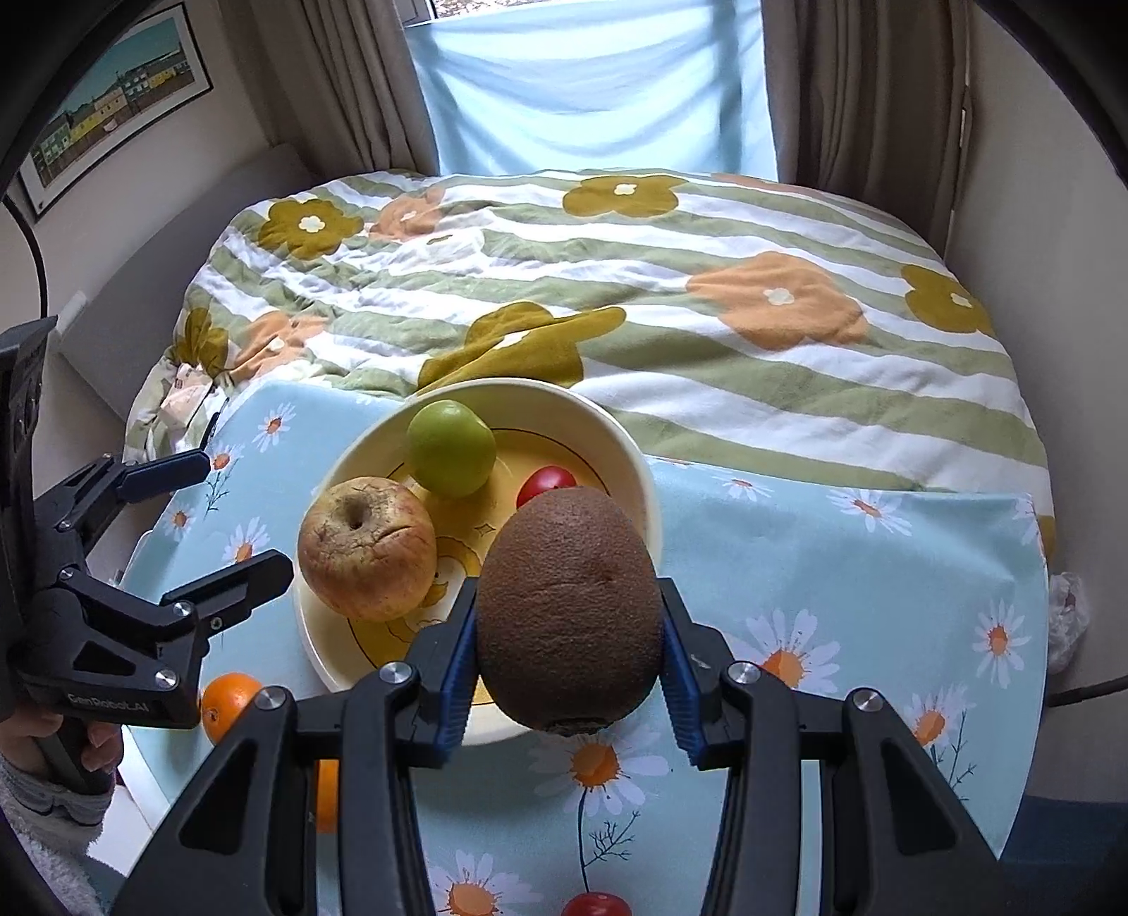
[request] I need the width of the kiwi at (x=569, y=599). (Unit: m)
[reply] about 0.043 m
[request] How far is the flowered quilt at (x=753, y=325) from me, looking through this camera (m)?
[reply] about 0.524 m
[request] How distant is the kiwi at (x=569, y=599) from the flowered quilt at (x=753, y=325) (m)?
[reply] about 0.555 m
